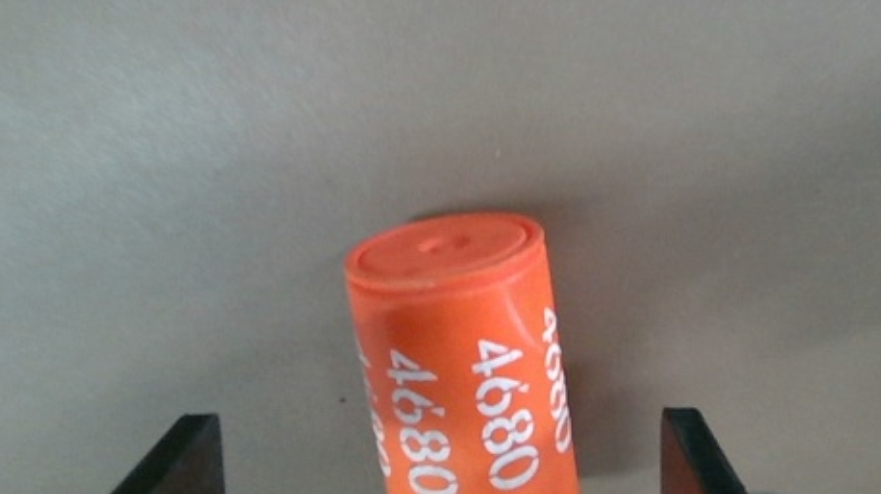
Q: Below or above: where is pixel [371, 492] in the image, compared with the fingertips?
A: below
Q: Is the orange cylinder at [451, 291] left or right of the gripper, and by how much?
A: 2 millimeters right
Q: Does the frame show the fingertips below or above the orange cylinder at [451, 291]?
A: below
